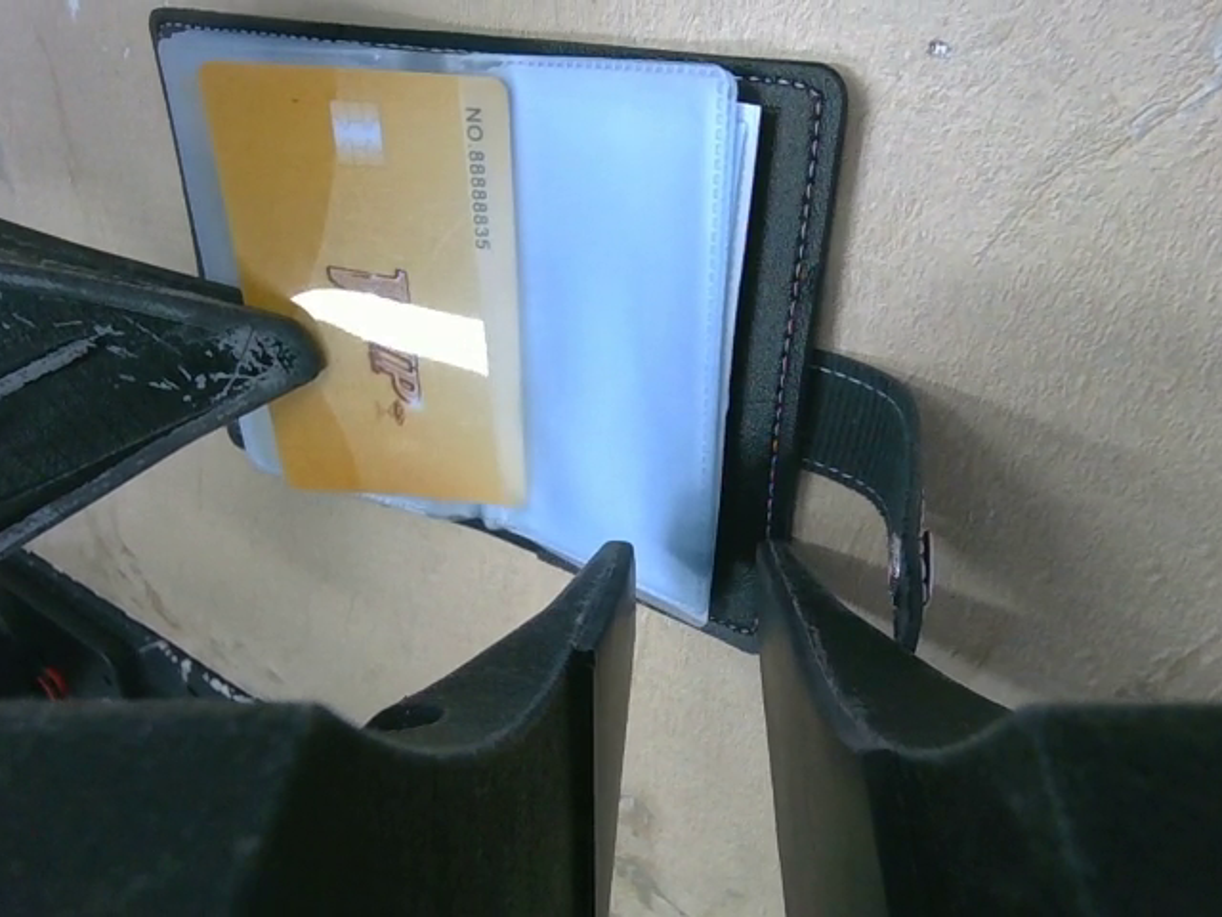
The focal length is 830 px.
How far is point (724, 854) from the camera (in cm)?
19.4
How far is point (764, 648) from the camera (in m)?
0.131
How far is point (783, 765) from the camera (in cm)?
10.1
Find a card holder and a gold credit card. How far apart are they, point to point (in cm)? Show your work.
Card holder: at (820, 411), depth ≈ 13.6 cm
Gold credit card: at (363, 153), depth ≈ 14.8 cm
Difference across the image ≈ 9.3 cm
Depth difference = 14.8 - 13.6 = 1.2 cm
Total distance = √(difference across the image² + depth difference²) = √(9.3² + 1.2²) = 9.4 cm
